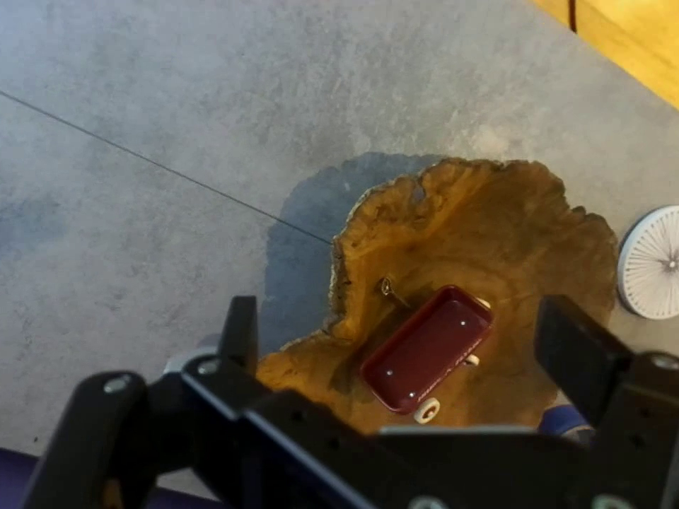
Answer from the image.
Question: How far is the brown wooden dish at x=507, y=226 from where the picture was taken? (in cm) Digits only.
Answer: 39.7

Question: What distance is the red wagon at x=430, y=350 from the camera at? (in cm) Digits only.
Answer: 38.2

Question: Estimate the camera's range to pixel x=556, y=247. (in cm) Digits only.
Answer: 40.5

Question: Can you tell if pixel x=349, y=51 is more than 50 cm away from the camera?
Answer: No

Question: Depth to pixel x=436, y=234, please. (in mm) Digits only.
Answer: 384

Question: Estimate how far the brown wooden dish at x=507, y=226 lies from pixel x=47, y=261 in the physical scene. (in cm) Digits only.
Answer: 32.7

